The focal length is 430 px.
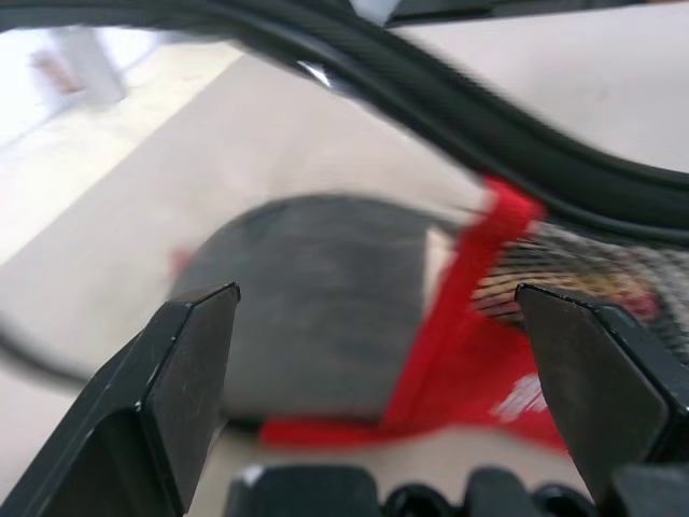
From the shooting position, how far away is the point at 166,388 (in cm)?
6.4

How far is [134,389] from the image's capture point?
0.06 m

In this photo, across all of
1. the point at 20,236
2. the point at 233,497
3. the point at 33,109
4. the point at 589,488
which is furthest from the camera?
the point at 33,109

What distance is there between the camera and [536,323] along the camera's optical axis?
0.10 metres

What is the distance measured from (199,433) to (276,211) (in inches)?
10.19

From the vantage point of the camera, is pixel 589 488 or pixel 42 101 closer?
pixel 589 488

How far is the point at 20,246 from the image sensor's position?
0.37 m

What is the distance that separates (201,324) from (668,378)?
76mm

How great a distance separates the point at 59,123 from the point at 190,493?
0.68m

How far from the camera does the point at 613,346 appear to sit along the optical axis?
7.1 cm

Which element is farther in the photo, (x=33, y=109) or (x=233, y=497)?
(x=33, y=109)

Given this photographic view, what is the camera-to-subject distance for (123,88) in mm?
637

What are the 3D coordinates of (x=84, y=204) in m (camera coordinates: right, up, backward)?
(-0.250, 0.054, -0.409)

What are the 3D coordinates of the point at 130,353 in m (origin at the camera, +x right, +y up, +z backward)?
(-0.034, -0.015, -0.068)

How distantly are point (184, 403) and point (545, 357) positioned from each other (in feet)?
0.24

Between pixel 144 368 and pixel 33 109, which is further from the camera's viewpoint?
pixel 33 109

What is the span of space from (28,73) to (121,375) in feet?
2.33

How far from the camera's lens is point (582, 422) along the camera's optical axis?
78mm

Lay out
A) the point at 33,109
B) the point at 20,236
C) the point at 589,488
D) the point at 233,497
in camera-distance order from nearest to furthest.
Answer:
the point at 233,497 → the point at 589,488 → the point at 20,236 → the point at 33,109

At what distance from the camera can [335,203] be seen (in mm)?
319

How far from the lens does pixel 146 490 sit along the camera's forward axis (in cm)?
6.3

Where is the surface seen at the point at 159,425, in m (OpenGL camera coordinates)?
(-0.027, -0.024, -0.061)

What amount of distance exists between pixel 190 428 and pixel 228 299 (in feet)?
0.11
